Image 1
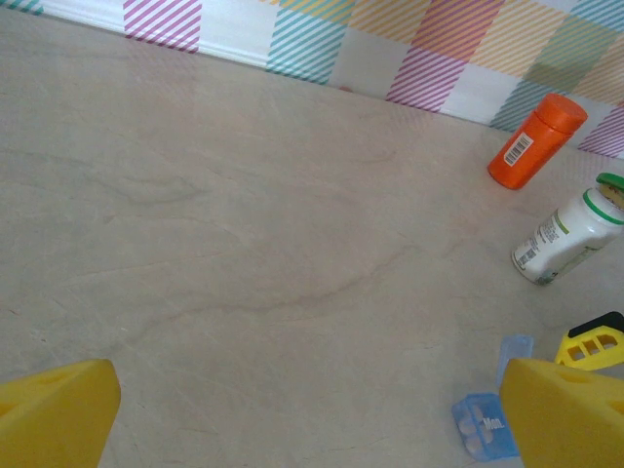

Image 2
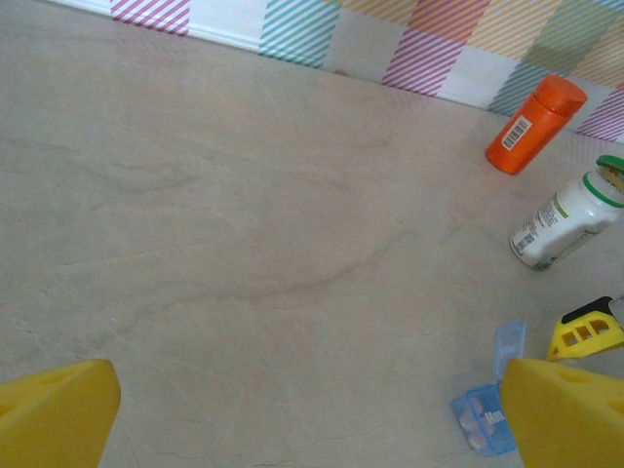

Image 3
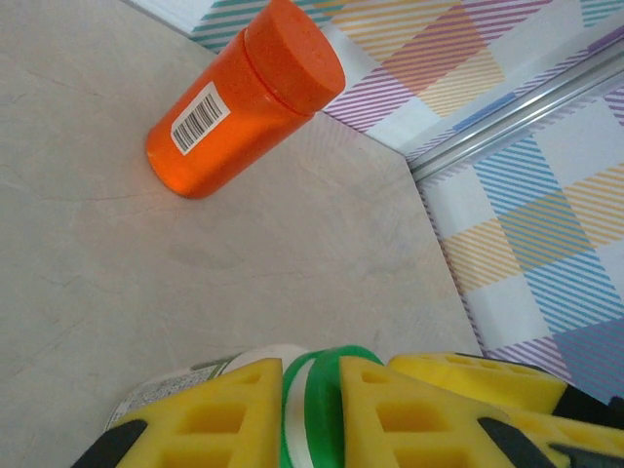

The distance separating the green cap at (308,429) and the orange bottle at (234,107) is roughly 14 cm.
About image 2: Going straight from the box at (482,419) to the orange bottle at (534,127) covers 34 cm.
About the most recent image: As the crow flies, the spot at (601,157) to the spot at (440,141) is 21 cm.
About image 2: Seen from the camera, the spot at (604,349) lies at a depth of 27 cm.
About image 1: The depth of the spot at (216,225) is 32 cm.
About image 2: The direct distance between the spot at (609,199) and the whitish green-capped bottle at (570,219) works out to 3 cm.
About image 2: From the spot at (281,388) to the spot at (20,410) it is 19 cm.
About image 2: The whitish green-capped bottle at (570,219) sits 33 cm from the camera.
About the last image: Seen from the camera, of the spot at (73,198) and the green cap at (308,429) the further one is the spot at (73,198).
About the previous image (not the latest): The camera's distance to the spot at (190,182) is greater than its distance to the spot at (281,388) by 8 cm.
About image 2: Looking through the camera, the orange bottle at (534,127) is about 43 cm away.
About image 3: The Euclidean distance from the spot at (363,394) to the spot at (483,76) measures 50 cm.
